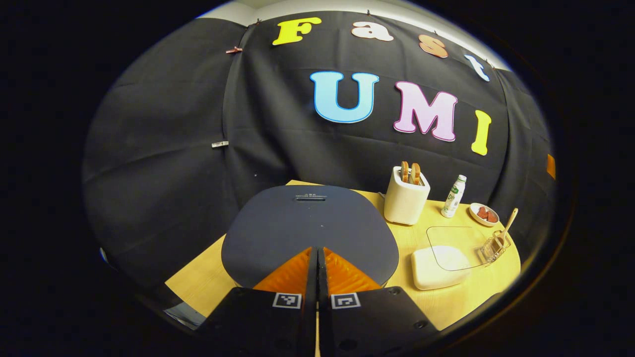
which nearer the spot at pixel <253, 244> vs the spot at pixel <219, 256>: the spot at pixel <253, 244>
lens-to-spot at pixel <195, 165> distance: 61.4 cm
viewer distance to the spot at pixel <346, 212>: 20.6 cm
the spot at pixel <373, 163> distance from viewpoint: 73.7 cm
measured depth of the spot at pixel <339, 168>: 78.3 cm
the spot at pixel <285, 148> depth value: 78.1 cm
